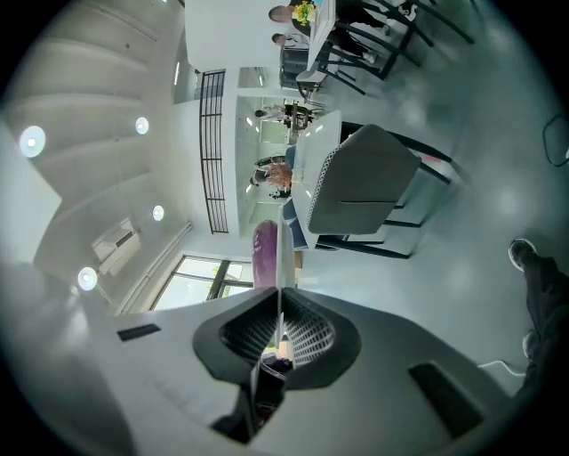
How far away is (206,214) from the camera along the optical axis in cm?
522.0

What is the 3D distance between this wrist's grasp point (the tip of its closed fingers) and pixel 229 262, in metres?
5.277

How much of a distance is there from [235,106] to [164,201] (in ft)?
15.131

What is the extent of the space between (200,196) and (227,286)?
3.555 meters

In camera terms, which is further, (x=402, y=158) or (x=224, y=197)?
(x=224, y=197)

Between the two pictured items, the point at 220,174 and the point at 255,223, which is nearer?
the point at 220,174

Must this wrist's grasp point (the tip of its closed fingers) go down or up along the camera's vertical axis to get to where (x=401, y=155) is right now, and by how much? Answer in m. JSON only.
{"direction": "up", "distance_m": 0.266}

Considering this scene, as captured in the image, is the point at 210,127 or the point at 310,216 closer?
the point at 310,216

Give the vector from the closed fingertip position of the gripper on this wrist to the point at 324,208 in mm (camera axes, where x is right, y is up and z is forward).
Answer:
(128, 104, 289)

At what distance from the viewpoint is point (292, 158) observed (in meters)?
1.610

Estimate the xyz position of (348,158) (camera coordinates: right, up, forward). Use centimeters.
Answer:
(16.0, 16.4, 29.3)

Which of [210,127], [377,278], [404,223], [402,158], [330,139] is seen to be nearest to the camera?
[402,158]

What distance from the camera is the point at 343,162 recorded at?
29.8cm

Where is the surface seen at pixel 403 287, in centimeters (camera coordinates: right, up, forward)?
(84.3, -43.6, 72.0)

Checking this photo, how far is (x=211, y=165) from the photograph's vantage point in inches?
166.07

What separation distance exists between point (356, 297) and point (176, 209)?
677.9cm

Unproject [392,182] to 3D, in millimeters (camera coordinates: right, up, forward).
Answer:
(362, 145, 367)

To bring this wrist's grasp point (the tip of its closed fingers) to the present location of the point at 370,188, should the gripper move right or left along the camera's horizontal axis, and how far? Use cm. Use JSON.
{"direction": "right", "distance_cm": 27.5}

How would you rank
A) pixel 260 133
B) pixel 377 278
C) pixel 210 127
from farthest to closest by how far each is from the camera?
pixel 260 133 > pixel 210 127 > pixel 377 278

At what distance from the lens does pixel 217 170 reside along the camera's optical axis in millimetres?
4346

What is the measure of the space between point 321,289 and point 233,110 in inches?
206.45

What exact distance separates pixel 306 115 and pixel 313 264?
11.074ft

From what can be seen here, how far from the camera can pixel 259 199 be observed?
788.3 centimetres

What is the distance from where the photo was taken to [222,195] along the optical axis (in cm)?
485.0

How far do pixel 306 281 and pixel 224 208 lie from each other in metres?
4.093

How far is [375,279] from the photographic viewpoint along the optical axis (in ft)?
3.415

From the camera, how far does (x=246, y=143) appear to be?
480.7 centimetres
